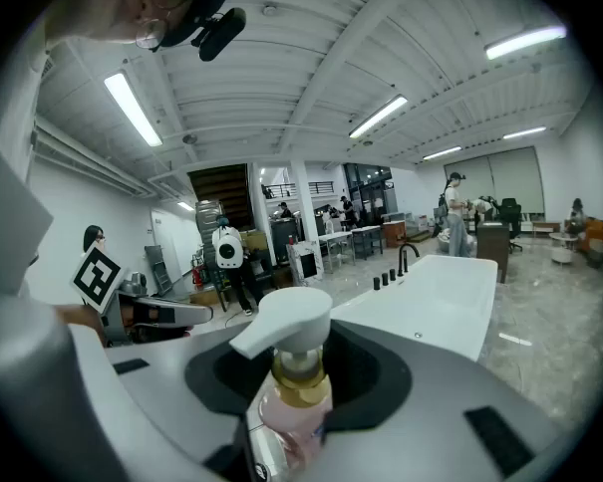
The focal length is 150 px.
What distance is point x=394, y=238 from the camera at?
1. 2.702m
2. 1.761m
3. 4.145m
3
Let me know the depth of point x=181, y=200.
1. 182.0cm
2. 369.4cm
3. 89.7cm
2
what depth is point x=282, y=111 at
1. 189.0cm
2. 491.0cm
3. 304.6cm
1
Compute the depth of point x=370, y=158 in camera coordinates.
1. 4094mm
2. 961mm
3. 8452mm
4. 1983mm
1
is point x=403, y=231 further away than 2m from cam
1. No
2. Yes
2
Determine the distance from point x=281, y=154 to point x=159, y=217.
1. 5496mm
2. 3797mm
2
